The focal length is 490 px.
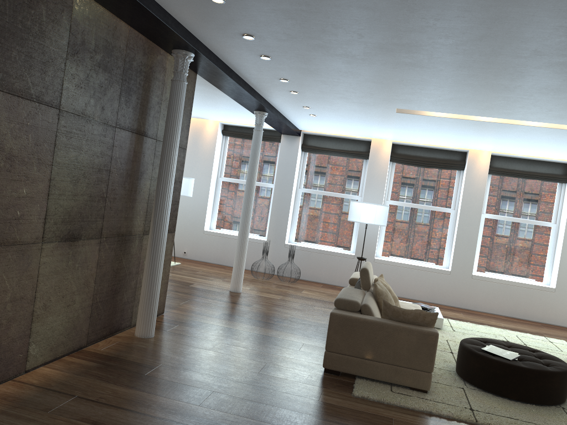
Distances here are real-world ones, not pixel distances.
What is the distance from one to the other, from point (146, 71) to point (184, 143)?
1.20 m

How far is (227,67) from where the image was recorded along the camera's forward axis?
561cm

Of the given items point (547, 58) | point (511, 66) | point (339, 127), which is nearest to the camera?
point (547, 58)

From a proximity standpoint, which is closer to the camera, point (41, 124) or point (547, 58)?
point (41, 124)

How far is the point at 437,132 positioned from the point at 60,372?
21.0ft

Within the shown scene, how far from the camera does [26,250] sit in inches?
139

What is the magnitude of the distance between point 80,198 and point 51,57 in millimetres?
1133

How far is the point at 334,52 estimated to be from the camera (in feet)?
15.0

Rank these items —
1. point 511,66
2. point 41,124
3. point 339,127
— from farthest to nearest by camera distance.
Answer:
point 339,127, point 511,66, point 41,124

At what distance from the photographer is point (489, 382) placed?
15.4ft

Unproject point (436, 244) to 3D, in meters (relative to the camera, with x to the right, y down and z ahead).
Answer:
(3.03, 0.63, 9.76)

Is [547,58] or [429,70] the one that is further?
[429,70]

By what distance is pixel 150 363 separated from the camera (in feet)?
14.0

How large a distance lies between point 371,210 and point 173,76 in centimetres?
463

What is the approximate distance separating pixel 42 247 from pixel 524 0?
3.69 m

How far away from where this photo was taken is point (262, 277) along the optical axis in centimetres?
961

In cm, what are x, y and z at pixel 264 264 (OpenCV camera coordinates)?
(-39, 109, 1019)

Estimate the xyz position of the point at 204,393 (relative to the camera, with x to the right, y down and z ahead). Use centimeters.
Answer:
(-61, 141, 382)

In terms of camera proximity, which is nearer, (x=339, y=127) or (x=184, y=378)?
(x=184, y=378)

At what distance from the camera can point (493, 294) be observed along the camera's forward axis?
9.21m

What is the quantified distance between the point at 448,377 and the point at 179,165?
12.3 ft

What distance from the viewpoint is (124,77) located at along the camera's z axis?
4405 millimetres

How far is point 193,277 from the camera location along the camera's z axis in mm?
8565
